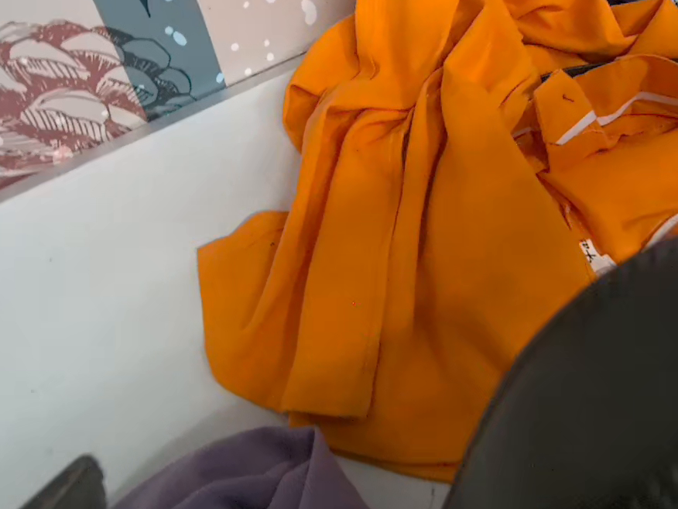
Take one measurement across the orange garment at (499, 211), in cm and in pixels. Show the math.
Real size ≈ 38.9 cm
Edges: (366, 459), (610, 6)
Size in the image = √((610 - 366)² + (459 - 6)²) = 515 px
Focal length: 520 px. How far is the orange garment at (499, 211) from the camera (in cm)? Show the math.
Depth = focal length · real size / size in the image = 520 · 38.9 / 515 = 39.3 cm
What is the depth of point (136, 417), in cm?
33.8
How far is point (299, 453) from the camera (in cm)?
29.0
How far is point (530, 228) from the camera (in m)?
0.341
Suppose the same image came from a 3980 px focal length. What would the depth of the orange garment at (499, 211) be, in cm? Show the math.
Depth = focal length · real size / size in the image = 3980 · 38.9 / 515 = 300.6 cm
